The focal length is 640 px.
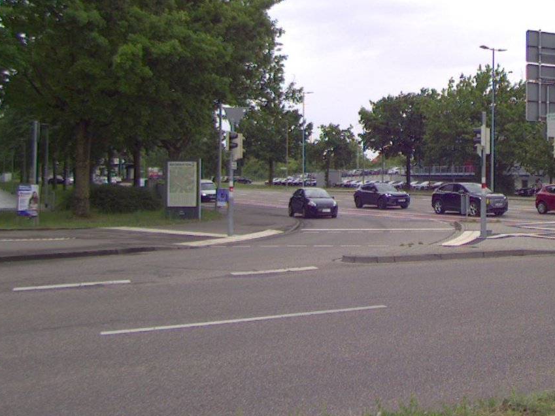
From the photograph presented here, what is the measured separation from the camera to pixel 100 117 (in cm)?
2647

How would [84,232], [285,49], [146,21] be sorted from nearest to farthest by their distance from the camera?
[84,232] < [146,21] < [285,49]

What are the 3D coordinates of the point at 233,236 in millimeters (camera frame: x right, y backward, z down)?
(-1175, -18769, 738)

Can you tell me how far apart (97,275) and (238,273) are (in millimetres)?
1987

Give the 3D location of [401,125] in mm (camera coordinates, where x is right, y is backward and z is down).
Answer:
(14053, -71601, -8950)

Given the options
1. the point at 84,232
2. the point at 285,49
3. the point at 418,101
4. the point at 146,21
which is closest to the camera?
the point at 84,232

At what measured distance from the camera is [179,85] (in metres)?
26.5

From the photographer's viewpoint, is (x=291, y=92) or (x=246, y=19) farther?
(x=291, y=92)

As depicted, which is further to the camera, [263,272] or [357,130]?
[357,130]

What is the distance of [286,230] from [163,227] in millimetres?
3630

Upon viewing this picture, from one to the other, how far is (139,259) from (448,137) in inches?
2068

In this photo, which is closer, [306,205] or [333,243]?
[333,243]

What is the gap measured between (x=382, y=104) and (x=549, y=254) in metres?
60.1

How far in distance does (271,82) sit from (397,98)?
32479 mm

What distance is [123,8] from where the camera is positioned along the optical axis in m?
22.9

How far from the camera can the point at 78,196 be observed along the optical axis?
89.0ft

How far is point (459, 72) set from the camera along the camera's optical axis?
209 feet

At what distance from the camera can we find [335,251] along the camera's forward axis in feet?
41.2

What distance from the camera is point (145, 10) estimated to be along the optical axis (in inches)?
1021

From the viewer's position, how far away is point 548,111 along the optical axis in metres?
18.7

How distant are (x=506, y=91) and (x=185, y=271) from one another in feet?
184

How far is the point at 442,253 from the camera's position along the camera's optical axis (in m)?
11.9

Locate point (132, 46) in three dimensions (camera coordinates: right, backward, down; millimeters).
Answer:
(-4569, -21631, -5015)
